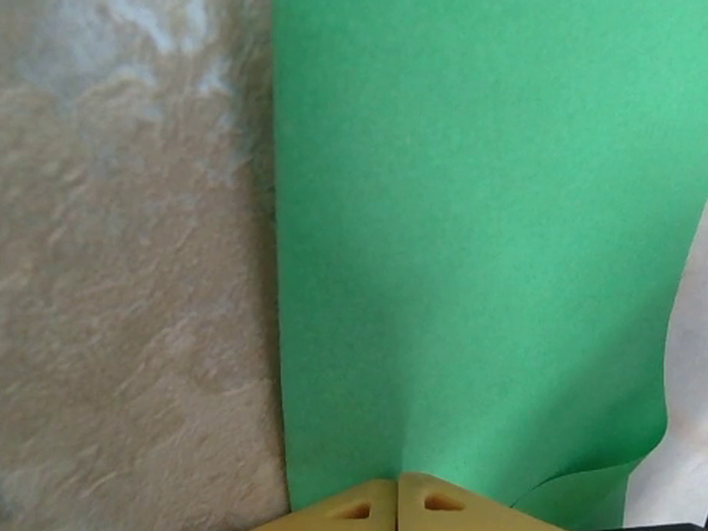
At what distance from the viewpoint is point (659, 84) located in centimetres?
9.0

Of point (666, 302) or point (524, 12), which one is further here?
point (666, 302)

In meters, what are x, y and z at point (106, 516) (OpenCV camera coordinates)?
(-0.026, 0.026, 0.063)

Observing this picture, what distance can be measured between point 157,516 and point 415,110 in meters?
0.05

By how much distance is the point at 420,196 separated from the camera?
70mm

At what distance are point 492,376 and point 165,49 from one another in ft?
0.23

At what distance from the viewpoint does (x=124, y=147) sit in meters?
0.05

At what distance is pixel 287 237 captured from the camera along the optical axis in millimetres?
62

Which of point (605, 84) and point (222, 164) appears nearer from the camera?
point (222, 164)

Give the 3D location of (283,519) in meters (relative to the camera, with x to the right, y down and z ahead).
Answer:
(-0.009, 0.033, 0.076)

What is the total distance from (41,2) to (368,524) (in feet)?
0.21

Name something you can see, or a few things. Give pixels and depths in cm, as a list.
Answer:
- sheet (487,228): 8.0 cm

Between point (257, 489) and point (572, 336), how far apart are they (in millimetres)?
65

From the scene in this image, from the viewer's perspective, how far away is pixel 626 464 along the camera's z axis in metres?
0.15

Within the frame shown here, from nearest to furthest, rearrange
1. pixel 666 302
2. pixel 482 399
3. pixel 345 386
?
1. pixel 345 386
2. pixel 482 399
3. pixel 666 302

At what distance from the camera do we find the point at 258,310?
0.06 m

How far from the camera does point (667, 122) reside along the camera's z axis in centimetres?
9.7

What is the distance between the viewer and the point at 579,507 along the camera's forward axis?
0.467 feet
